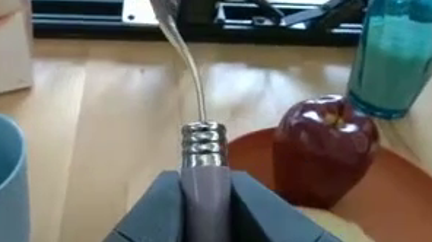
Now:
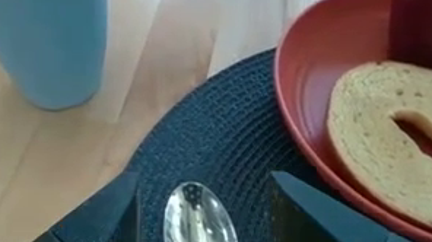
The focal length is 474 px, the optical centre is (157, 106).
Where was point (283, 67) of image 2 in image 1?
hidden
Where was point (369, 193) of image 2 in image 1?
out of view
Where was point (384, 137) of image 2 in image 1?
out of view
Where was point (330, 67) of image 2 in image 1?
hidden
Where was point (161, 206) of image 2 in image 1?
out of view
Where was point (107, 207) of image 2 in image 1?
on the gripper
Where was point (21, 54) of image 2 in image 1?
out of view
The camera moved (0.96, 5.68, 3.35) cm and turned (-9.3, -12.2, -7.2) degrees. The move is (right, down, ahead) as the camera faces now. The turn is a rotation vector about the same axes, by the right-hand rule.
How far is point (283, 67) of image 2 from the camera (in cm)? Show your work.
Same point in image 1: hidden, so can't triangulate
Depth ~ 27.3 cm
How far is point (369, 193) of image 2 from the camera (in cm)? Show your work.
Same point in image 1: out of view, so can't triangulate
Depth ~ 22.2 cm
